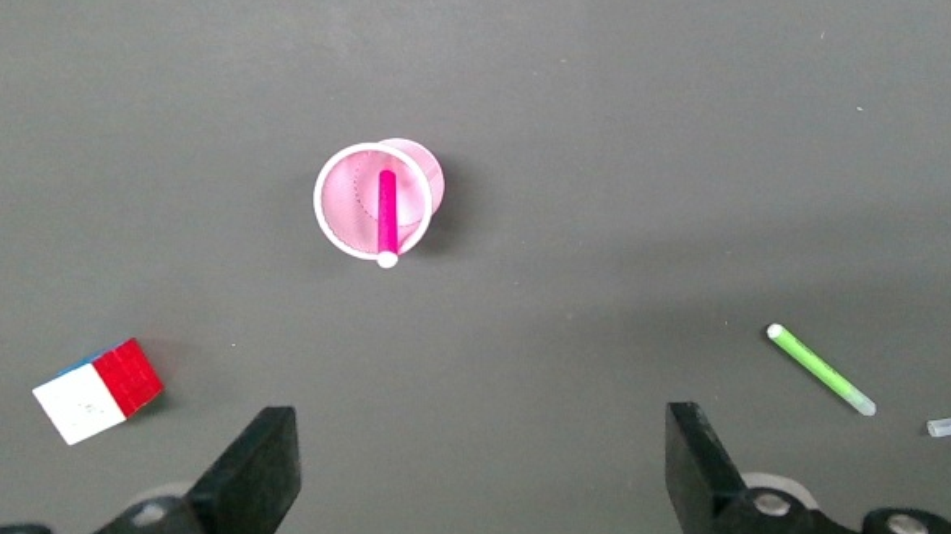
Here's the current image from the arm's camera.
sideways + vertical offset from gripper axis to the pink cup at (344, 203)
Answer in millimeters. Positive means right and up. [-140, 34]
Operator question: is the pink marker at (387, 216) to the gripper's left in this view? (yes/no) Yes.
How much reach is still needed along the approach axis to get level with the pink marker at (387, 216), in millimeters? 327
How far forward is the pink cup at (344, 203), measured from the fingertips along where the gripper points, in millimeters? 363
